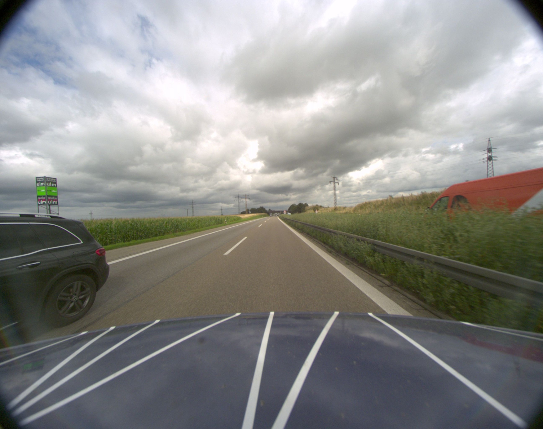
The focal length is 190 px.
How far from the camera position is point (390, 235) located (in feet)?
17.2

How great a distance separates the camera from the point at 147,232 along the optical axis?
18973 mm

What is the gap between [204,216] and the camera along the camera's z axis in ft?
127

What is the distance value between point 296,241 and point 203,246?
529 centimetres

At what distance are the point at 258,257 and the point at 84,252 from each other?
519 cm

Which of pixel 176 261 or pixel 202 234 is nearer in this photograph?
pixel 176 261

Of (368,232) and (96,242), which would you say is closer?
(96,242)

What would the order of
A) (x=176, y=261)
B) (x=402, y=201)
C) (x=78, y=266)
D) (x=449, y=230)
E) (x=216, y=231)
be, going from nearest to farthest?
1. (x=78, y=266)
2. (x=449, y=230)
3. (x=176, y=261)
4. (x=216, y=231)
5. (x=402, y=201)

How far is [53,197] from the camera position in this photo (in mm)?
77543

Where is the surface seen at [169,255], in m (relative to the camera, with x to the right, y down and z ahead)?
(-4.51, 1.71, 8.33)

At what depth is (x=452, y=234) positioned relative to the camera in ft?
12.8

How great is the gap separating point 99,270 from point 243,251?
5.73 m

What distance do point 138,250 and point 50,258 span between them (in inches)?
336

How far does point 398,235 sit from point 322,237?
5539mm

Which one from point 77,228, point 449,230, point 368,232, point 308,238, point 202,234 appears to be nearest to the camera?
point 77,228

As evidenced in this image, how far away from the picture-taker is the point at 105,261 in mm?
3473

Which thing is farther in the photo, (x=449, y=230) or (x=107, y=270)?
(x=449, y=230)

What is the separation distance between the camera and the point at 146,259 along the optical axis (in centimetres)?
789

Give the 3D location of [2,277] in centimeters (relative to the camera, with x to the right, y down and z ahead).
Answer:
(-311, 70, 219)

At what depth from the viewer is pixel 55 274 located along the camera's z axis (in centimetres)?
271

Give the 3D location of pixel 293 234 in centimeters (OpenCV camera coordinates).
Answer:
(163, 139, 1502)

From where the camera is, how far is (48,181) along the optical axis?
249 ft

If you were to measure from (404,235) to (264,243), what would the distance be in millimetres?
7646
